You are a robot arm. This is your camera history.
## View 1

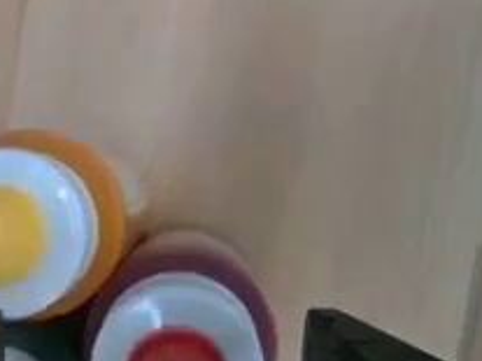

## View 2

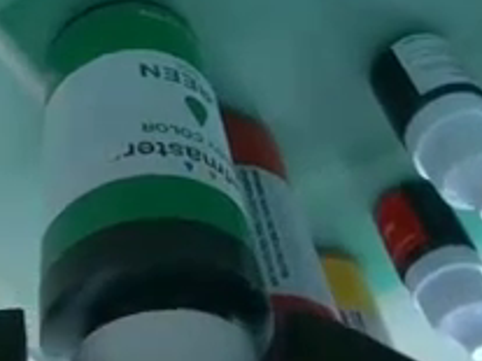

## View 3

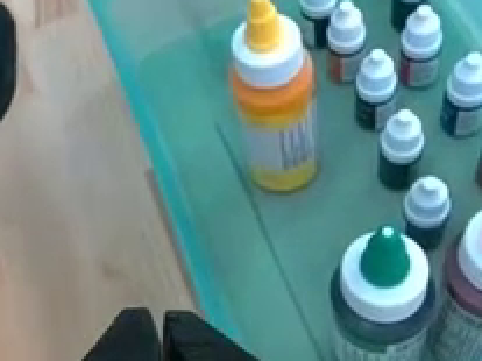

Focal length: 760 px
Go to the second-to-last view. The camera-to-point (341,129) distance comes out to 7.7 inches.
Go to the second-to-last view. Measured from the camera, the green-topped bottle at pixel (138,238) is 4.0 inches away.
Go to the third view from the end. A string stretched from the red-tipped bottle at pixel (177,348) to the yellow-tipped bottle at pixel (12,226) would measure 1.2 inches.
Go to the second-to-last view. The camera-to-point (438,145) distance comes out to 6.2 inches.
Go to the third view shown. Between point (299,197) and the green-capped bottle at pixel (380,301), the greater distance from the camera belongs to point (299,197).
